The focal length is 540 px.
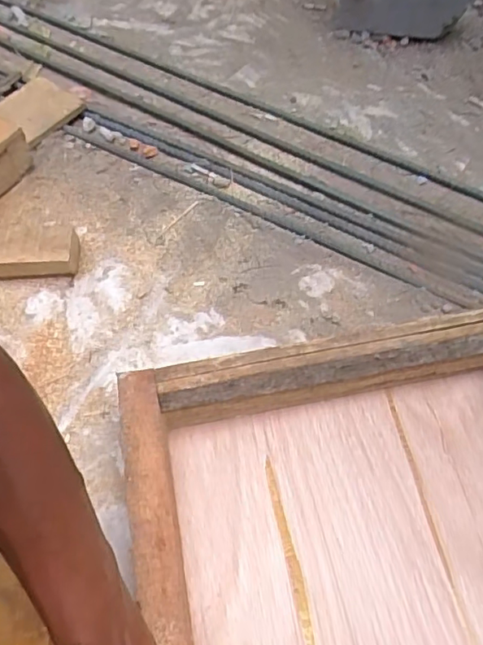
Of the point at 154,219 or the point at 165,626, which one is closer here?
the point at 165,626

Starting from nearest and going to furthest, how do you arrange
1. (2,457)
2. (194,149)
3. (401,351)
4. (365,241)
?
1. (2,457)
2. (401,351)
3. (365,241)
4. (194,149)

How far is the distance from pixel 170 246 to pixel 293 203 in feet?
0.566

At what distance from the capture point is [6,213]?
71.2 centimetres

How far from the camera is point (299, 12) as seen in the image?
0.960 m

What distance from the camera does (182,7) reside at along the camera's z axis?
1002 millimetres

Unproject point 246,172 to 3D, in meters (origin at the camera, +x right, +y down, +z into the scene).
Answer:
(0.007, -0.208, 0.736)

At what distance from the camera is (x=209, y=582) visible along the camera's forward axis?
17.96 inches

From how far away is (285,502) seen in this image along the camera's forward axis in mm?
497

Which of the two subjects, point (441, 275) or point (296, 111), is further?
point (296, 111)

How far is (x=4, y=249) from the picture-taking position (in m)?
0.624

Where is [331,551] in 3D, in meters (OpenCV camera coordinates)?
(0.077, 0.196, 0.472)

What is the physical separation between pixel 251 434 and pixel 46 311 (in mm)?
283

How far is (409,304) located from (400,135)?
0.306 metres

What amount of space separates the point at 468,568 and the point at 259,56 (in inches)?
31.95

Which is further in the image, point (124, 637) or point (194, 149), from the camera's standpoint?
point (194, 149)

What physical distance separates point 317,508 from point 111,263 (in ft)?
1.226

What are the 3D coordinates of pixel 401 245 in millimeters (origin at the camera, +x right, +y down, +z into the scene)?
(198, -96, 665)

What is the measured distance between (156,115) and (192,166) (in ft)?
0.421

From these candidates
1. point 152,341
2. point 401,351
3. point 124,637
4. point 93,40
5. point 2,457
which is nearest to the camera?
point 2,457

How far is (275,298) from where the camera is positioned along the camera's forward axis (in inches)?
24.75

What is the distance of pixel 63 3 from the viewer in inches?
40.22

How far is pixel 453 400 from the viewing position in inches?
21.52
